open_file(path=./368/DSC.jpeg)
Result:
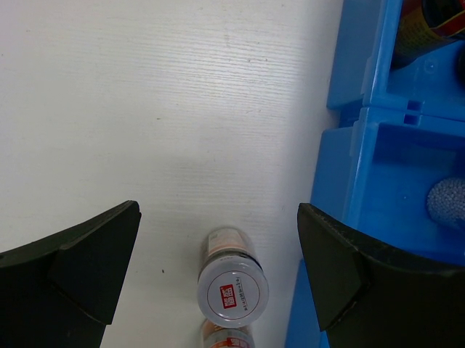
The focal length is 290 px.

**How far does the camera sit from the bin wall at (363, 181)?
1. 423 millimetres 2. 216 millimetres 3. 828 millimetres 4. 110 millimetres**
2. 216 millimetres

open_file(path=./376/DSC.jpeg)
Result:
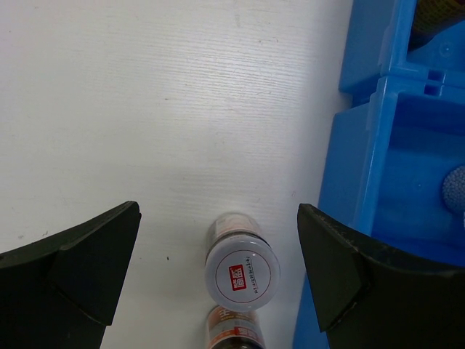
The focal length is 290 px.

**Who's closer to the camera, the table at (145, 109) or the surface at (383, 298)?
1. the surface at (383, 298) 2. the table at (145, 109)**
1. the surface at (383, 298)

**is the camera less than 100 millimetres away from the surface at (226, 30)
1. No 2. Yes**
1. No

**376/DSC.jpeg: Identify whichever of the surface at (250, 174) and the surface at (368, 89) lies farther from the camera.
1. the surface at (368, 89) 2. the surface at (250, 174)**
2. the surface at (250, 174)

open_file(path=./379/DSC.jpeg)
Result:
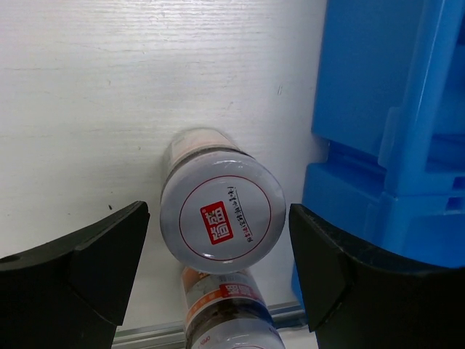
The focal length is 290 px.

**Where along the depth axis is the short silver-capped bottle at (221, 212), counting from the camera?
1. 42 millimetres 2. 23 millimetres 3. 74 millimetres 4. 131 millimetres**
4. 131 millimetres

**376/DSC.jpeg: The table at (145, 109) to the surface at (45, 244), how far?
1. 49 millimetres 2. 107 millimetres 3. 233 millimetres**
3. 233 millimetres

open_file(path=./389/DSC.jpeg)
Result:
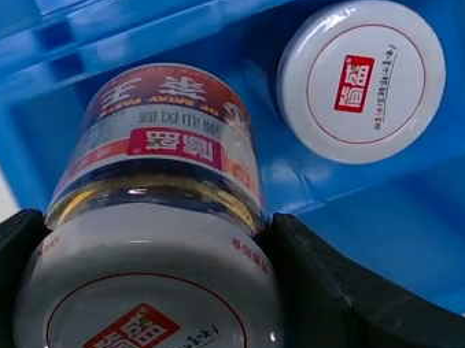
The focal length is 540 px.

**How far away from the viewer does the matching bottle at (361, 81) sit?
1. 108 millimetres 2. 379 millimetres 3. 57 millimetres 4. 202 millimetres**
4. 202 millimetres

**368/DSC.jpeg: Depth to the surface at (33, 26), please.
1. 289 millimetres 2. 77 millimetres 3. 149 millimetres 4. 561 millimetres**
1. 289 millimetres

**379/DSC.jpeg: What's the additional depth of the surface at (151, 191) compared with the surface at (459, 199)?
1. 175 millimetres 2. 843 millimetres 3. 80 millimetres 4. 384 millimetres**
3. 80 millimetres

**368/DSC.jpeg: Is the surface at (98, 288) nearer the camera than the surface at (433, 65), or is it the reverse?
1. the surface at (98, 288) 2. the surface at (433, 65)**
1. the surface at (98, 288)

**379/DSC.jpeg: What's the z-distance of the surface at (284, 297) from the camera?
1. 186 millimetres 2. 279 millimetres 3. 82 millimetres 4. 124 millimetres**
2. 279 millimetres

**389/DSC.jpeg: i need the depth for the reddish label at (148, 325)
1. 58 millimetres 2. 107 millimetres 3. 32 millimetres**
2. 107 millimetres

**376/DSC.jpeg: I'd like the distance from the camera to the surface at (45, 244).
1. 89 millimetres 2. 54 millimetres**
1. 89 millimetres

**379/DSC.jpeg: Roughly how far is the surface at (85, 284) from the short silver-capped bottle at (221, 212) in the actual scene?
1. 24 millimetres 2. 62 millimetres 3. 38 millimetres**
2. 62 millimetres

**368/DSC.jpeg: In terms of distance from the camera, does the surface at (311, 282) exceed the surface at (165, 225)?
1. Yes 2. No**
2. No

